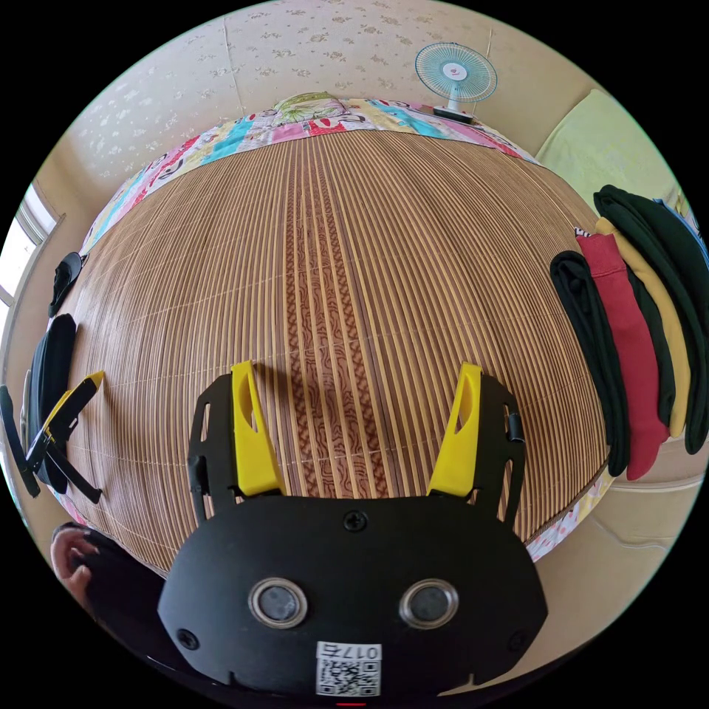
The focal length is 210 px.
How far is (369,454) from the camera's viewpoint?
0.160m

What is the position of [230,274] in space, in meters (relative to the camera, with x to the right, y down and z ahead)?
(-0.148, -0.106, 0.210)

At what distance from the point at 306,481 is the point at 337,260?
21.9 cm

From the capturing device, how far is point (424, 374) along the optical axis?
177 millimetres

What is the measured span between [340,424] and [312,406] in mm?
27

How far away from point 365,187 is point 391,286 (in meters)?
0.197

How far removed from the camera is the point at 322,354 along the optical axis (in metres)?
0.184

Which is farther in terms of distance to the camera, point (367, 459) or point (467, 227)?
point (467, 227)

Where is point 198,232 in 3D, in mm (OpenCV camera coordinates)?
(-248, -208, 236)

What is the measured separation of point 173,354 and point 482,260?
38.0 centimetres

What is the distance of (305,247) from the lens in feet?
0.720

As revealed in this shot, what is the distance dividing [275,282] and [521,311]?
0.281m

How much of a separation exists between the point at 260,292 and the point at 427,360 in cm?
18.4

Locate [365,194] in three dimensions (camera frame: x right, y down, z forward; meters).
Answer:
(0.016, -0.247, 0.247)

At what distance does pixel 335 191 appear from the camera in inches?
9.87

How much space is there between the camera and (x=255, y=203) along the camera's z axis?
24.9 centimetres

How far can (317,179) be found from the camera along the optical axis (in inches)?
10.40

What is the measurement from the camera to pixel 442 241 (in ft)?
0.714

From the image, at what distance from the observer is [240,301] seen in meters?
0.200

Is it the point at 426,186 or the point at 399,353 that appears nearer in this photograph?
the point at 399,353
